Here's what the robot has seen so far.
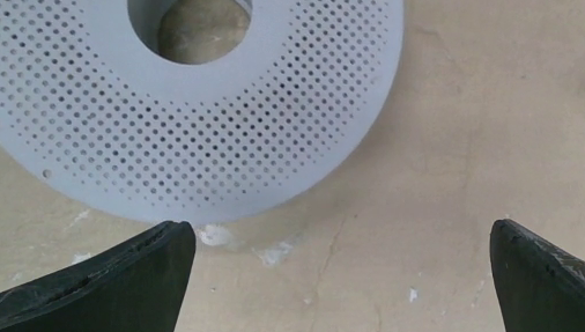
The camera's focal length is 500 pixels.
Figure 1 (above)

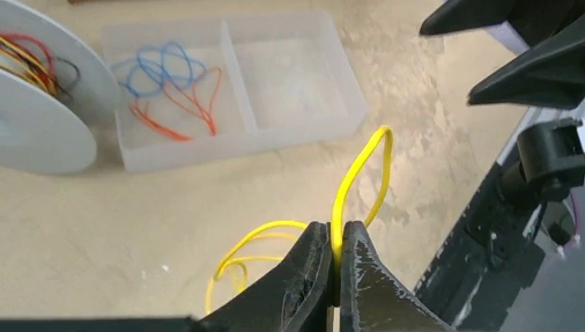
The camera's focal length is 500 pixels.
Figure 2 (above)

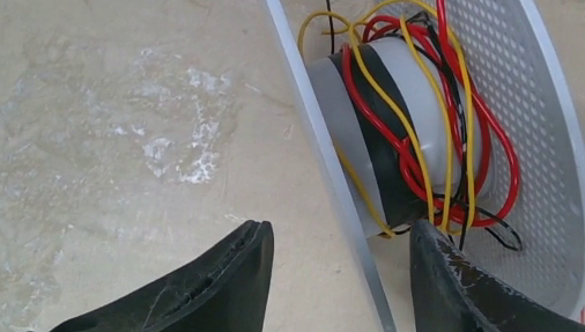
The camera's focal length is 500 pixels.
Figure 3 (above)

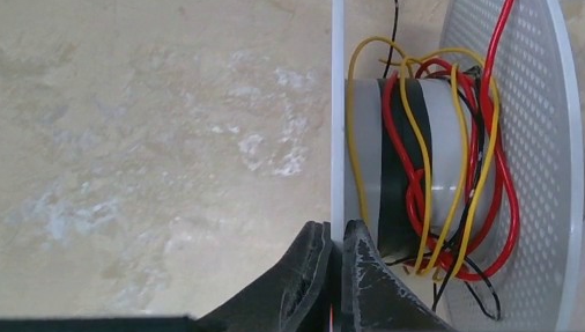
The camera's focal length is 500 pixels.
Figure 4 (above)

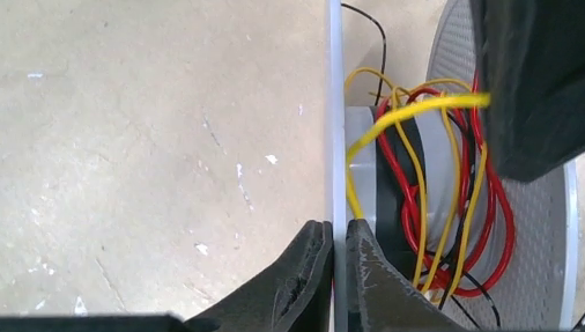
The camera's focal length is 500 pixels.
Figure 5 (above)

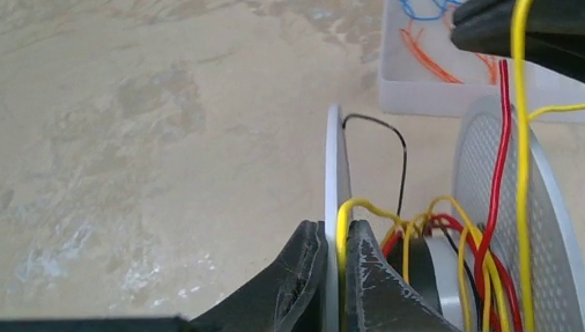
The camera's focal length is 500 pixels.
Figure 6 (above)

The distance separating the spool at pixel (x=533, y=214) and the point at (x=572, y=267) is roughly 24 millimetres.
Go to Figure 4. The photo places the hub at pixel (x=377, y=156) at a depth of 181 millimetres.
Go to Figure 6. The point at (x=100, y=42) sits 517 millimetres from the camera.
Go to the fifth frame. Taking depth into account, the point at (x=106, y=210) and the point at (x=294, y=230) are 117 millimetres apart.
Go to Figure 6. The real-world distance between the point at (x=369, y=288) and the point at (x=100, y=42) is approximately 494 millimetres.
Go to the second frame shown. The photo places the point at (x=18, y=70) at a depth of 468 millimetres.
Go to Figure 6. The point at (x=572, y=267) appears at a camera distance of 120 millimetres.
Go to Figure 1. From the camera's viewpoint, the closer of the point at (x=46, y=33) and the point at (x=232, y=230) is the point at (x=46, y=33).
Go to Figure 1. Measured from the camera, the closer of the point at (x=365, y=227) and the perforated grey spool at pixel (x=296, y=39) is the perforated grey spool at pixel (x=296, y=39).
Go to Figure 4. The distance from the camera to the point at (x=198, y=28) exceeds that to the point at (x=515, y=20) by 207 millimetres.
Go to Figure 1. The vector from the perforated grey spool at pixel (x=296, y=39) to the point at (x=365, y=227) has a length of 125 millimetres.
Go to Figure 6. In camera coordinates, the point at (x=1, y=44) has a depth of 534 millimetres.
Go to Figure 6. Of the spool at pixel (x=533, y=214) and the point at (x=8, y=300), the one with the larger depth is the point at (x=8, y=300).
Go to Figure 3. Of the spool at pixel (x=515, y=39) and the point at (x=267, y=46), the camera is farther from the point at (x=267, y=46).
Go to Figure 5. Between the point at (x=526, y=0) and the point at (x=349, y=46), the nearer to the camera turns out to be the point at (x=526, y=0).
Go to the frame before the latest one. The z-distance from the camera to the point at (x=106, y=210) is 330 millimetres.
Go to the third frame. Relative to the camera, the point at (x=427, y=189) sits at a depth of 178 millimetres.
